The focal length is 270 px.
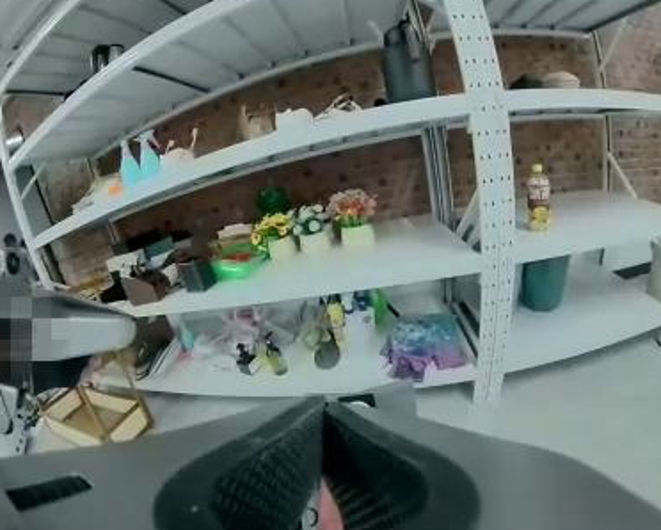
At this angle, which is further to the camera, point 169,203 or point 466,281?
point 169,203

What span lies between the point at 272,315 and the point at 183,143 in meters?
1.087

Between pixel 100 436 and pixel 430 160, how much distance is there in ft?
6.291

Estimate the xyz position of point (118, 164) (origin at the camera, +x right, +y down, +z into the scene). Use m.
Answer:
(-1.324, -0.636, 1.365)

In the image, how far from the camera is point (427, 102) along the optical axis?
57.0 centimetres

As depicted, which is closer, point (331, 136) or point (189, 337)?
point (331, 136)

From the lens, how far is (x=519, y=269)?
3.377 feet

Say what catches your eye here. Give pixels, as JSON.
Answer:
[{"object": "vacuum cleaner", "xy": [322, 520]}]

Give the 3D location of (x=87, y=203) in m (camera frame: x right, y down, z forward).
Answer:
(-1.264, -0.327, 1.100)

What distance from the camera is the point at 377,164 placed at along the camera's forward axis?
4.110ft

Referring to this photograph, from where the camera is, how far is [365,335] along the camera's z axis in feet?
3.429

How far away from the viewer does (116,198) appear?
762 millimetres

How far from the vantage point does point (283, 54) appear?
0.957m

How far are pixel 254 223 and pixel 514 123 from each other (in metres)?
1.390

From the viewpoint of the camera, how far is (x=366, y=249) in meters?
0.947

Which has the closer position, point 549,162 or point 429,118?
point 429,118

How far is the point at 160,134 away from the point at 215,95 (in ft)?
1.445

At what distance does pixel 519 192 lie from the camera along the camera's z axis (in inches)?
47.17
